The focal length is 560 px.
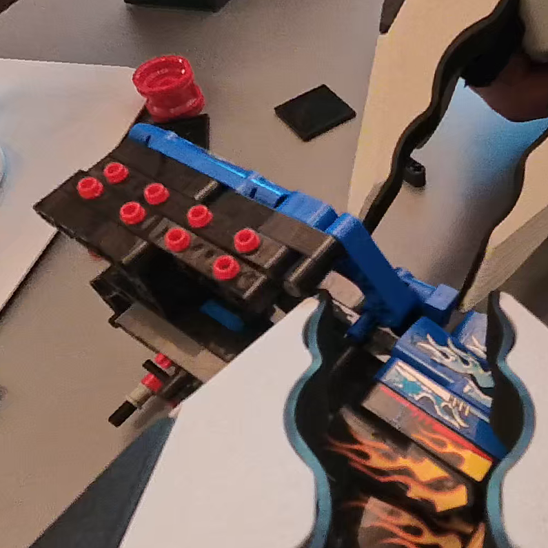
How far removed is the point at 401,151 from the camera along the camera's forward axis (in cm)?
16.9

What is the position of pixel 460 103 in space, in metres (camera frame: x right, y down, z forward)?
(0.101, -0.089, 0.294)

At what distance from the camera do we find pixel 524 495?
0.068 metres

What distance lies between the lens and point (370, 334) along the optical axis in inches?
5.62

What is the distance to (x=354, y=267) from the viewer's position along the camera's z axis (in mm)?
137

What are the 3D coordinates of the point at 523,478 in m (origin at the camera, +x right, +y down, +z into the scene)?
(0.036, 0.029, 0.071)

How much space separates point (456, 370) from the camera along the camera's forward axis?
0.130 m

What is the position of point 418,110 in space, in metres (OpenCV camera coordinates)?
(0.044, -0.048, 0.168)

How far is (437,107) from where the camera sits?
0.547 ft

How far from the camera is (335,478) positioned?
12.3 cm

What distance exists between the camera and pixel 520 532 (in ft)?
0.206

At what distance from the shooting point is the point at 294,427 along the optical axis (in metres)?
0.092
